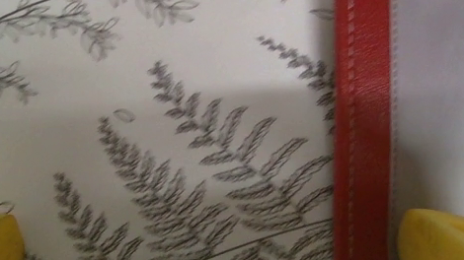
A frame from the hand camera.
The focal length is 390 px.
- L/R offset from the gripper to the red card holder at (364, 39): 3.9 cm right
- remaining TCP advance to the red card holder: 2.3 cm
